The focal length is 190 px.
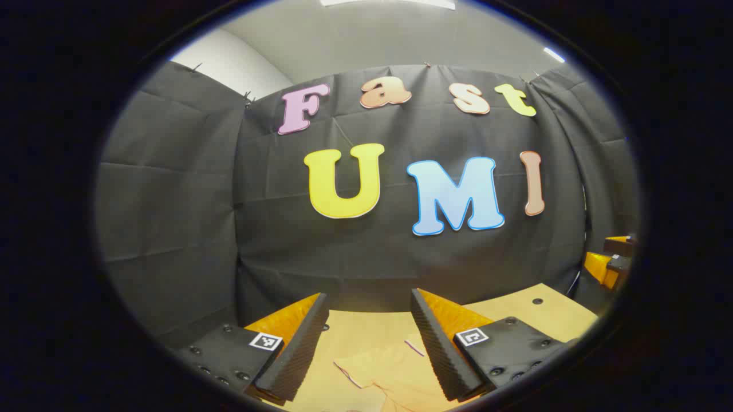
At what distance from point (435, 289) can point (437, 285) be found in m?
0.023

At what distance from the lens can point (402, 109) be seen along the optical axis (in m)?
0.890

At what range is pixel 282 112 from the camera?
1049mm

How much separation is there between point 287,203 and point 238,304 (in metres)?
0.791

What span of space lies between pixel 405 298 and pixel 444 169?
683 millimetres

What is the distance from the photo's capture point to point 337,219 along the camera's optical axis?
2.703ft

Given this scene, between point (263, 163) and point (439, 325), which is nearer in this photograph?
point (439, 325)

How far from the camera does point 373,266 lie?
0.752 m

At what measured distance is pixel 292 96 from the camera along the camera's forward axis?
1.079 meters

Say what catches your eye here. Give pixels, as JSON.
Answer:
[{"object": "table", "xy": [543, 312]}]

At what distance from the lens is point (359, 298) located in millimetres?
740

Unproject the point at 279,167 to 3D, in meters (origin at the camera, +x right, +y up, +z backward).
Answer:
(-0.507, 0.279, -0.958)

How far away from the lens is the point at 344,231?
31.86 inches

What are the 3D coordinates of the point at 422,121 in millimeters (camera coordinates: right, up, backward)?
(305, 548, -851)

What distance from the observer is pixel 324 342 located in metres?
0.504

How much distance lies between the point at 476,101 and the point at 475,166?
568mm

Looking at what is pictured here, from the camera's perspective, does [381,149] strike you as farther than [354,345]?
Yes

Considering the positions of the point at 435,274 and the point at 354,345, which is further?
the point at 435,274
